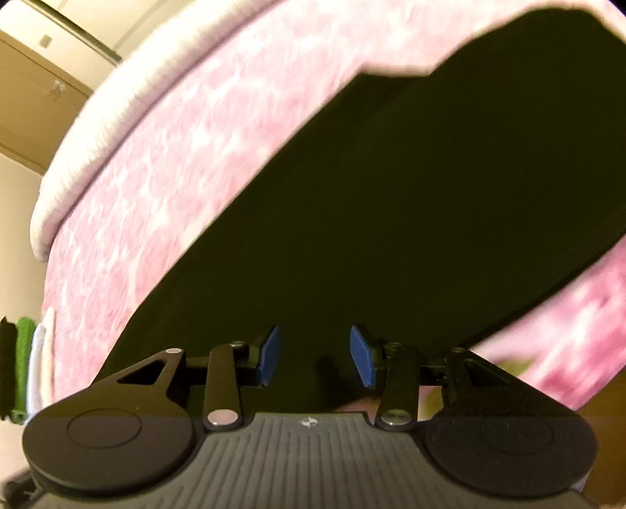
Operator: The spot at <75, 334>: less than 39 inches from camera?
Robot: Yes.
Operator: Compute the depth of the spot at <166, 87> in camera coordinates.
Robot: 24.0 inches.
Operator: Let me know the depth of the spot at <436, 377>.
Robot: 3.3 inches.
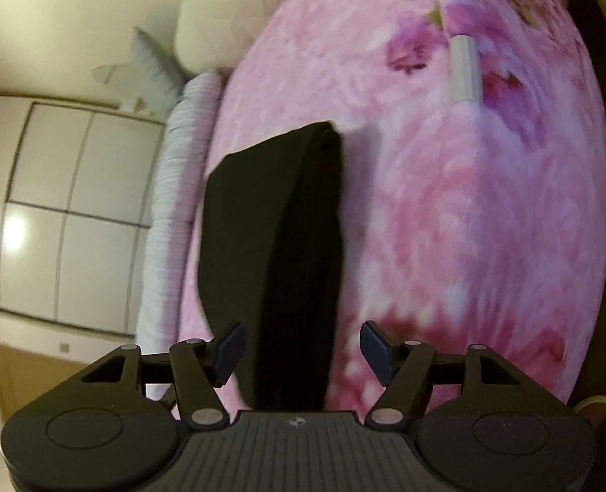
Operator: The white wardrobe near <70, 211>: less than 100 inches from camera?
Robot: Yes.
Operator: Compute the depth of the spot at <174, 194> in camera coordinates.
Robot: 33.9 inches.
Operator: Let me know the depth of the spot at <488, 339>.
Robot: 4.4 inches.
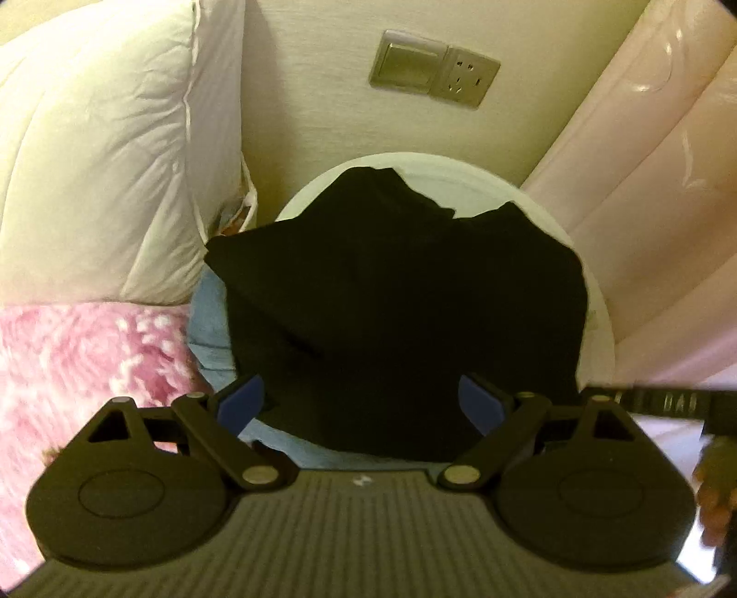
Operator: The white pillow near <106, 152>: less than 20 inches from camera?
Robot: Yes.
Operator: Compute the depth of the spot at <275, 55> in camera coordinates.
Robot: 12.5 inches.
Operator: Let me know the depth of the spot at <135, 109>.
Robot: 7.5 inches.
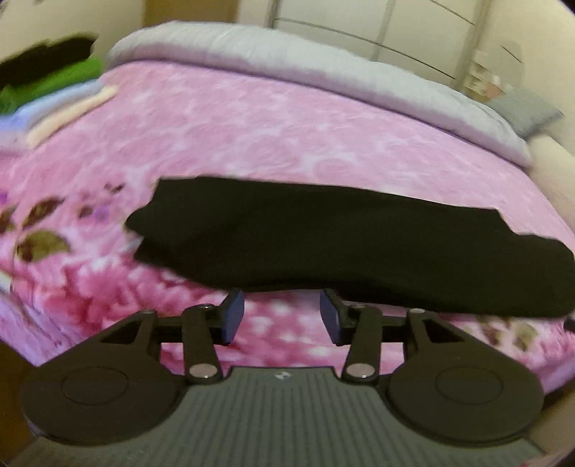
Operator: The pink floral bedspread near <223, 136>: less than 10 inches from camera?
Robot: No.
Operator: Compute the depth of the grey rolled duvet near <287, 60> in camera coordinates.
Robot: 29.7 inches.
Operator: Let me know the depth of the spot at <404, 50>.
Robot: 61.6 inches.
